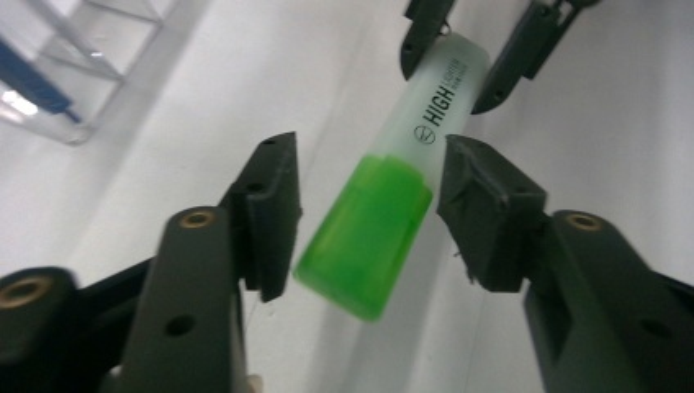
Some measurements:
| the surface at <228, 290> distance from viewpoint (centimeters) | 6.0 |
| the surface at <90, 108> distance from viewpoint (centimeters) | 18.7 |
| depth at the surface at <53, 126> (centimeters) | 18.5 |
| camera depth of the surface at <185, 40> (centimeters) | 20.2 |
